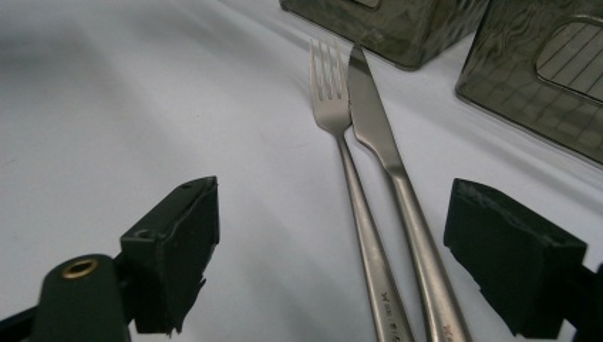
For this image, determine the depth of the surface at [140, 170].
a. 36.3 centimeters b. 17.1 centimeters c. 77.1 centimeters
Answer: b. 17.1 centimeters
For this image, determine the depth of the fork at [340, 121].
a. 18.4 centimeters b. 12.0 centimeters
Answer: a. 18.4 centimeters
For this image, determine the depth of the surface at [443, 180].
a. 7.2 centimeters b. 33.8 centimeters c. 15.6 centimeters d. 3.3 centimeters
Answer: c. 15.6 centimeters
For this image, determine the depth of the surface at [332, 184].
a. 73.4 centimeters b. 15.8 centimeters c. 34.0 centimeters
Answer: b. 15.8 centimeters
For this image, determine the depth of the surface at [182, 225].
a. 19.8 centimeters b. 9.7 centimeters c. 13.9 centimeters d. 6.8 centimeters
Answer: d. 6.8 centimeters
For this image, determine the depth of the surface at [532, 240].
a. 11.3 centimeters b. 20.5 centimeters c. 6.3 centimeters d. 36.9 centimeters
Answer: c. 6.3 centimeters
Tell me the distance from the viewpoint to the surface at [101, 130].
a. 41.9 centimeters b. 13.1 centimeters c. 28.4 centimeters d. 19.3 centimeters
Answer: d. 19.3 centimeters
